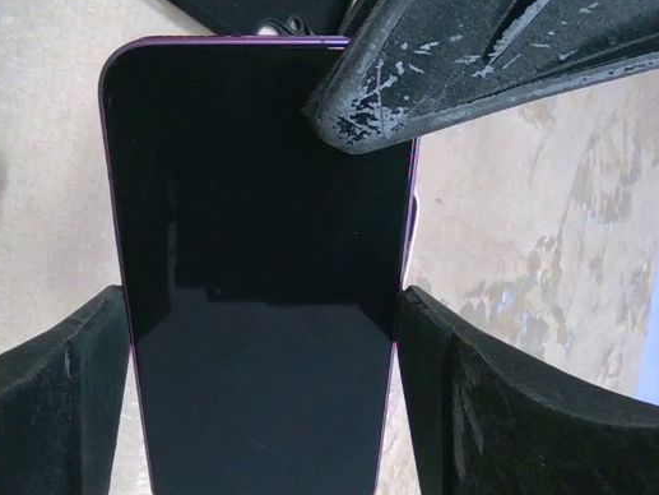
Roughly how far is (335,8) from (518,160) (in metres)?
0.19

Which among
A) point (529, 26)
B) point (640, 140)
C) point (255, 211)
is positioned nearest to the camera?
point (529, 26)

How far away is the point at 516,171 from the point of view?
0.43m

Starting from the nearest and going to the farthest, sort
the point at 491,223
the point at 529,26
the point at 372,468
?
the point at 529,26
the point at 372,468
the point at 491,223

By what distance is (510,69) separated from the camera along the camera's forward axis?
0.11 metres

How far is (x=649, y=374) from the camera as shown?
23.32 inches

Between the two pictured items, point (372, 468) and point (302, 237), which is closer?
point (302, 237)

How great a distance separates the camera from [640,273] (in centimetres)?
56.6

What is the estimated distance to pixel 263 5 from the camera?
11.37 inches

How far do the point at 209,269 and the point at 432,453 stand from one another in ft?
0.21

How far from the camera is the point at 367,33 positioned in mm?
104

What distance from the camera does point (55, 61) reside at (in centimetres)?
23.1

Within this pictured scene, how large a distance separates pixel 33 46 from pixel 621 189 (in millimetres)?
497

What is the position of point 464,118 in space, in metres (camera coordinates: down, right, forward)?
(-0.026, 0.027, 0.115)

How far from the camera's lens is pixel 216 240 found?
13.1 cm

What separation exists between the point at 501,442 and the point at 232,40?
8.7 cm

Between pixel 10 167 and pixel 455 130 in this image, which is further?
pixel 455 130

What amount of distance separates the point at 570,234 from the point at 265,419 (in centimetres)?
39.9

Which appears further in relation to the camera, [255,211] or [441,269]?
[441,269]

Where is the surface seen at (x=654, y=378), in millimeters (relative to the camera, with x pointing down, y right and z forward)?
(131, 325, 592)

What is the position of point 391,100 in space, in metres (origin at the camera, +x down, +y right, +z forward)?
(-0.029, 0.012, 0.110)

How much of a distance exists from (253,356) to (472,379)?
0.07m

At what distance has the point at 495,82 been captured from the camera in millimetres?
112
